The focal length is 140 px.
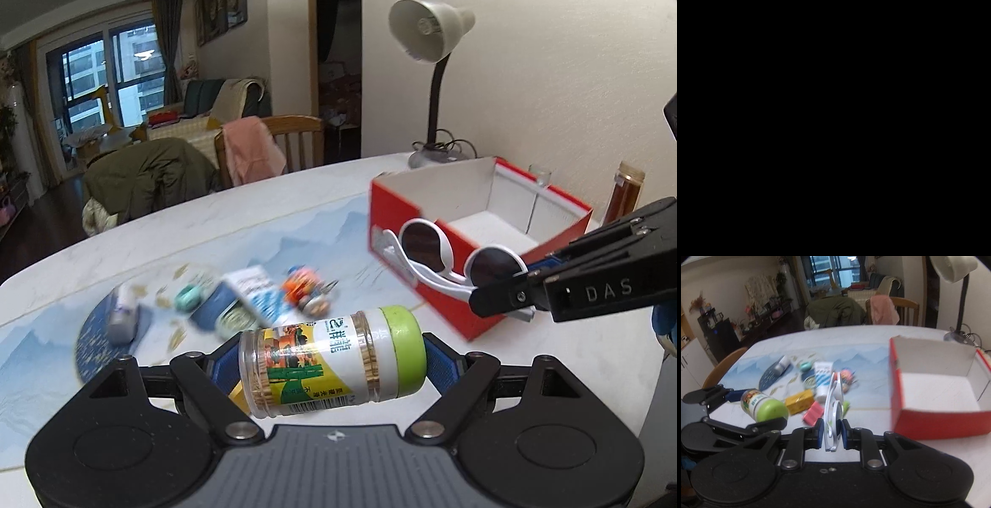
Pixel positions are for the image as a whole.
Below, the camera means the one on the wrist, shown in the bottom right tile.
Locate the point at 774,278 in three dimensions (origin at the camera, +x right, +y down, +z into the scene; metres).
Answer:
(-1.744, -3.305, 3.125)

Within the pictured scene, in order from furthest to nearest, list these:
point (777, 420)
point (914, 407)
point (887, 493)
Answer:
1. point (914, 407)
2. point (777, 420)
3. point (887, 493)

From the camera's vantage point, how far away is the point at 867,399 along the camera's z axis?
33.7cm

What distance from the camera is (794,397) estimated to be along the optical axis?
0.341 metres

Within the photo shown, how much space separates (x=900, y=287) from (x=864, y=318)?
1.075 meters

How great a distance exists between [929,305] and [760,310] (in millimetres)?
4063

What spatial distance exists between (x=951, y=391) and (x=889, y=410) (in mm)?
200

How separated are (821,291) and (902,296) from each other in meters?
2.002

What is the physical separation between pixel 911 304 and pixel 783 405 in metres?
1.195

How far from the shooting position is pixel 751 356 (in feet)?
2.128

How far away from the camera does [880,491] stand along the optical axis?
0.040 meters

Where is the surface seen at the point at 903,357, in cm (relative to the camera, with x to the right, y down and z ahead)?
(18.1, -8.0, 33.9)

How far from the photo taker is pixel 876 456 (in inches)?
2.44

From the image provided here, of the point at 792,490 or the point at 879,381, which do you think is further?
the point at 879,381

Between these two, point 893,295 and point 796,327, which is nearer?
point 893,295

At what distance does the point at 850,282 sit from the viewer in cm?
372.8

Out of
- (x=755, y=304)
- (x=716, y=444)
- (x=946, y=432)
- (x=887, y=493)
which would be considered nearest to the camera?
(x=887, y=493)

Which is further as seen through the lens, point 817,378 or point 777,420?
point 817,378

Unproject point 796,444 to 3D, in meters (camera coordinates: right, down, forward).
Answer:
(-0.020, 0.031, 0.074)

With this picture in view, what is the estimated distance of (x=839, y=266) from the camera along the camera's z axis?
11.161 ft

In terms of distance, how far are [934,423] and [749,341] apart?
311.0 centimetres

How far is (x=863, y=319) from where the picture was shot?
114.2 centimetres

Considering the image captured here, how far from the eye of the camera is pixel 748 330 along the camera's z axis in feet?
8.188
